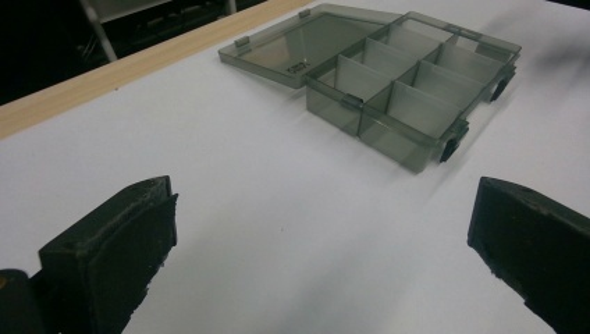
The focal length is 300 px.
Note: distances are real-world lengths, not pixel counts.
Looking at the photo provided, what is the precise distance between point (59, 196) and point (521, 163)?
0.39m

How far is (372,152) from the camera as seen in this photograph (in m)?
0.27

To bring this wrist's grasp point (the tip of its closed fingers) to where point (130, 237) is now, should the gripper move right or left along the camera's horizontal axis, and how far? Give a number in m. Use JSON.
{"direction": "left", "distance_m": 0.046}

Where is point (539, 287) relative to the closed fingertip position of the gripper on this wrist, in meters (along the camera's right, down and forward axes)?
(0.047, 0.020, -0.044)

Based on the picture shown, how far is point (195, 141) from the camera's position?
27.9 cm

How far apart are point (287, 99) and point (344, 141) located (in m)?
0.08

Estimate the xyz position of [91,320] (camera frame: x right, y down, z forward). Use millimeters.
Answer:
(-38, 28, 55)

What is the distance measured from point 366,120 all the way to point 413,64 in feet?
0.29

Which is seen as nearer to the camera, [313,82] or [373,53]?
[313,82]

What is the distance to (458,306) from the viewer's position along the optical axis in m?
0.19

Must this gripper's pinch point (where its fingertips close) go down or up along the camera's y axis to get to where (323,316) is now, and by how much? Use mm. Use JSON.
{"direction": "down", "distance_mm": 84}

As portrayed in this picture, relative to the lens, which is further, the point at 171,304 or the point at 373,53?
the point at 373,53

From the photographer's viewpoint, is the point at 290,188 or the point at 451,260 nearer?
the point at 451,260

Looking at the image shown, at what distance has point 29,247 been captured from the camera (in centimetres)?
21.1

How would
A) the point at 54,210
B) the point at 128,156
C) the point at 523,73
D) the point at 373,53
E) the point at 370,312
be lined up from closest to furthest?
the point at 370,312, the point at 54,210, the point at 128,156, the point at 373,53, the point at 523,73

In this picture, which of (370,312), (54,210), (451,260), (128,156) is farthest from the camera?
(128,156)

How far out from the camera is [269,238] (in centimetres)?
21.7

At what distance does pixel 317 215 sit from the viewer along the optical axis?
0.23m

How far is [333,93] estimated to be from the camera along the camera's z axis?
0.26 m

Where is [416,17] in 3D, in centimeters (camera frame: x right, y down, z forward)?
(14.8, -18.2, 36.5)

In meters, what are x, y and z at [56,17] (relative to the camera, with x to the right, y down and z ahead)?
(-0.872, -0.547, 1.095)

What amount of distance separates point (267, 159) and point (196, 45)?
0.27 m

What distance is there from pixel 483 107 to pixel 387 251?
0.21m

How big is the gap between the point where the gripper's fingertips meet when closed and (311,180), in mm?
137

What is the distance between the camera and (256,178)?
25.1 cm

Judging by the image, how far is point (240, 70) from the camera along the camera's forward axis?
1.159 ft

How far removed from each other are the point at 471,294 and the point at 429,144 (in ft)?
0.34
